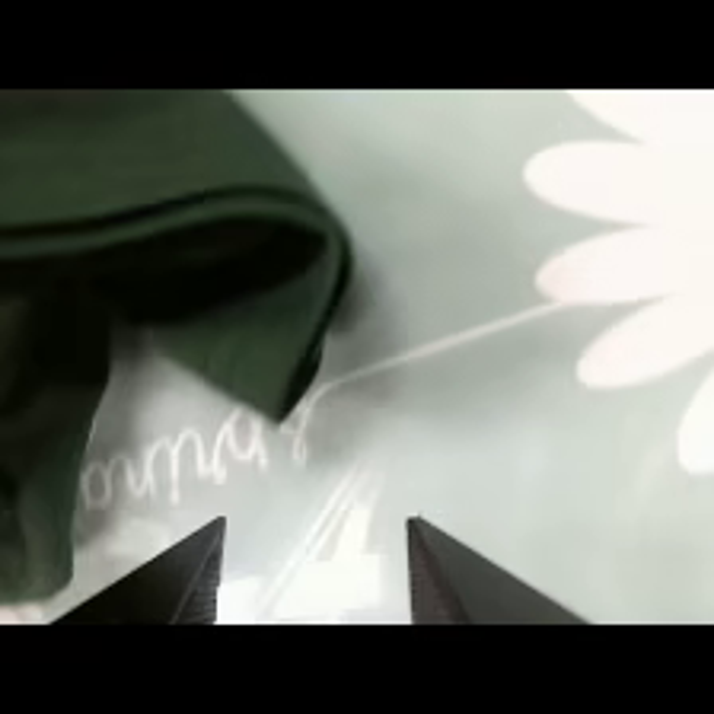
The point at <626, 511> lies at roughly eighteen centimetres from the camera.
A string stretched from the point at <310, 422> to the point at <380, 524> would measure four centimetres.
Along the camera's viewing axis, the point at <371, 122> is seventeen centimetres out.
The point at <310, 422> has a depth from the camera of twenty-one centimetres.
